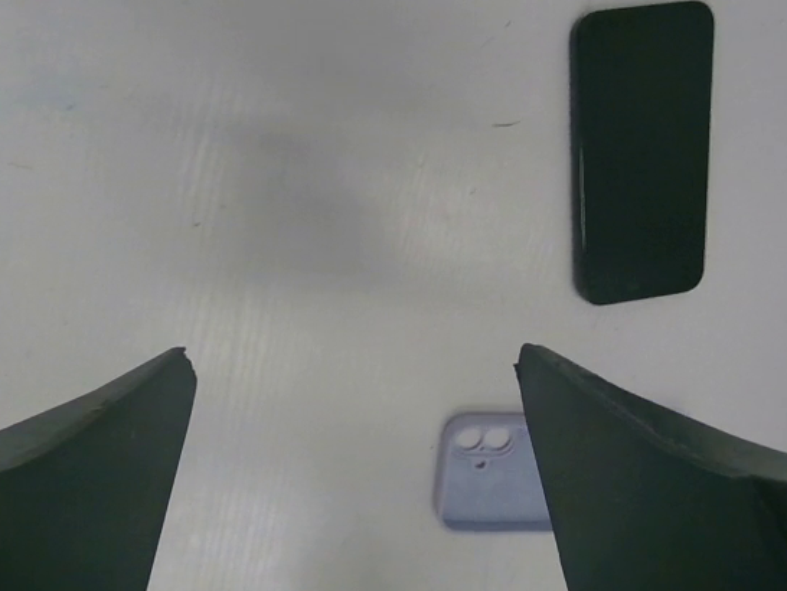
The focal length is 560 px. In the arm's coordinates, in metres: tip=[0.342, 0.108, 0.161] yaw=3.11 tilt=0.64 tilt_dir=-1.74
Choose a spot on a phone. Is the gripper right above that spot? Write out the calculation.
Phone: at (639, 59)
Where the gripper would land: (330, 258)
Offset right in the image ≈ 0.151 m
Offset up in the image ≈ 0.097 m
Image right, in the arm's axes = (cos(yaw), sin(yaw)) = (cos(3.11), sin(3.11)) = (-1.000, 0.032)
Image up, in the arm's axes = (-sin(yaw), cos(yaw)) = (-0.032, -1.000)
Move = offset right × image right + offset up × image up = 0.151 × (-1.000, 0.032) + 0.097 × (-0.032, -1.000) = (-0.154, -0.092) m
Target = tip + move = (0.342, 0.108) + (-0.154, -0.092) = (0.188, 0.016) m
Distance to move = √((-0.154)² + (-0.092)²) = 0.179 m
Lined up (within 0.02 m)? 0.179 ≥ 0.02, so no
